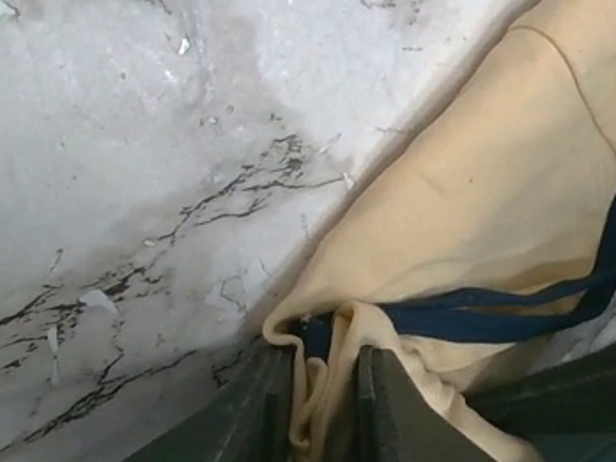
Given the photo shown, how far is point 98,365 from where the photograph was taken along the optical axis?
129 millimetres

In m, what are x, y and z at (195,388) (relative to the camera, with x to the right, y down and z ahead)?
(-0.023, 0.033, 0.144)

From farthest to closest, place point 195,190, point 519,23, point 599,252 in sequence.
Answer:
point 599,252
point 519,23
point 195,190

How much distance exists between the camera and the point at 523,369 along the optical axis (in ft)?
0.66

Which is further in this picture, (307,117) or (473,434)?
(473,434)

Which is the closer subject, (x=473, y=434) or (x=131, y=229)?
(x=131, y=229)

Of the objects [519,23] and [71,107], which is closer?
[71,107]

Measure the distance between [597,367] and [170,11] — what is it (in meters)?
0.12

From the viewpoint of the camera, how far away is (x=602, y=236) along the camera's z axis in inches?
7.54

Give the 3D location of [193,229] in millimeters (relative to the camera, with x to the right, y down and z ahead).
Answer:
(-21, 0, 130)

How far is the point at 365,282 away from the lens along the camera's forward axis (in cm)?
15.0

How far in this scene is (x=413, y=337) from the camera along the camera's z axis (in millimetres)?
162

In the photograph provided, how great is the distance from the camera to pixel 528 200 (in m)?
0.17

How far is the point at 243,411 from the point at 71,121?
0.05m

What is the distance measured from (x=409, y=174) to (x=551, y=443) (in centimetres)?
16.2

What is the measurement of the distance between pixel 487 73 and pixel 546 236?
4.9cm

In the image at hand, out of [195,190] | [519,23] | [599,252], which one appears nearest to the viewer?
[195,190]

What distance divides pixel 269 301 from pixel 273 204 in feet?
0.07

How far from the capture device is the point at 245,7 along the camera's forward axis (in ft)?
0.39

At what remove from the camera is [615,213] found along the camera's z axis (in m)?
0.19

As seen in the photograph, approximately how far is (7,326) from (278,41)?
0.07 m

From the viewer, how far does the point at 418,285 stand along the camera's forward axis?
16.0 centimetres

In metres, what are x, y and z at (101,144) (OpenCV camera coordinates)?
(-0.033, -0.014, 0.114)
